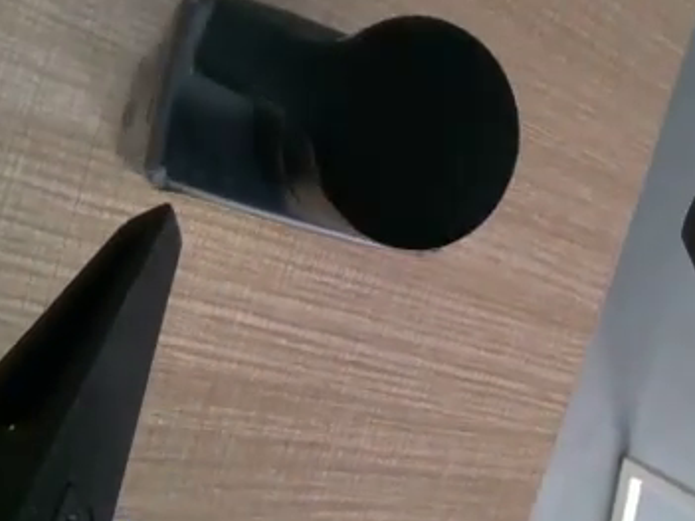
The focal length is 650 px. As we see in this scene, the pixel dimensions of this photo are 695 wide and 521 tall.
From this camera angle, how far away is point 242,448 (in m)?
0.235

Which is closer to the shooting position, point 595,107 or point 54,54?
point 54,54

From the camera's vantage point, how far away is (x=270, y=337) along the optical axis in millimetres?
230

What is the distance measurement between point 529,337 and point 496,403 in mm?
32

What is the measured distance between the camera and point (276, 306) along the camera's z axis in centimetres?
22.9

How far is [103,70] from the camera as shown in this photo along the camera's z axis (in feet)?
0.640

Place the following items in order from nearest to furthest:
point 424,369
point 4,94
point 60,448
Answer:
1. point 60,448
2. point 4,94
3. point 424,369

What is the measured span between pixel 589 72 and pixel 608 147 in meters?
0.034

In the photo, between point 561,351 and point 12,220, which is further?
point 561,351

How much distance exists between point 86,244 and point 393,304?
0.111 m

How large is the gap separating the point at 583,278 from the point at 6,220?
0.224 metres

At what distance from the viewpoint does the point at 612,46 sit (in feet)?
0.859

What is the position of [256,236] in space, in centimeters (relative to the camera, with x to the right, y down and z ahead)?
(-3.1, -0.9, 22.2)

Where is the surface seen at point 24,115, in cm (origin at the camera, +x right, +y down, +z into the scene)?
(-9.5, -4.3, 19.0)

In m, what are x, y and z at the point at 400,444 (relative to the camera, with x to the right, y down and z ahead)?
(0.022, 0.075, 0.262)

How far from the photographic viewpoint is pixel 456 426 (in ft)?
0.887

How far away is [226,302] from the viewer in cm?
22.2

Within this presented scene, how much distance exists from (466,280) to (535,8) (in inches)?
4.32

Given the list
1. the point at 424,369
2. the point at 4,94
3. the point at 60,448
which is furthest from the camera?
the point at 424,369

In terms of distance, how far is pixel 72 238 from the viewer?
20.2 cm

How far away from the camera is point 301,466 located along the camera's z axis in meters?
0.247

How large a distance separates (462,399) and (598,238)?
3.70 inches

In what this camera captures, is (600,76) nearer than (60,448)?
No
